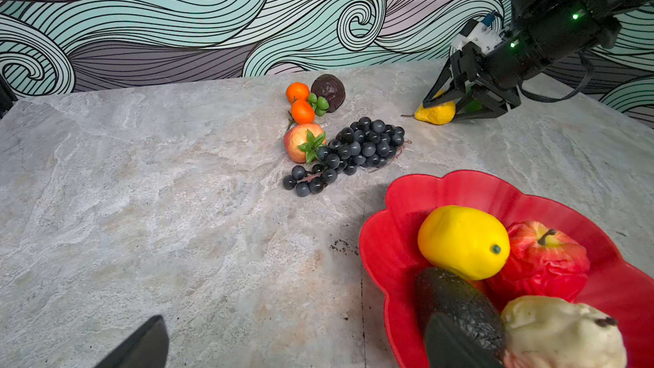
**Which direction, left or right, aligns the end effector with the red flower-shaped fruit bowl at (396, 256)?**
Looks like right.

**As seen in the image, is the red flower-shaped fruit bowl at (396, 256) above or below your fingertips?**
The red flower-shaped fruit bowl at (396, 256) appears above the fingertips in the image.

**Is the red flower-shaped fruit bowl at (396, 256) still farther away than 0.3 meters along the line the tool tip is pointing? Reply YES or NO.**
NO

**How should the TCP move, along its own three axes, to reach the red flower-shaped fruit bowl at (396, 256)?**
Shift 0.106 meters right, 0.112 meters down and 0.150 meters forward.

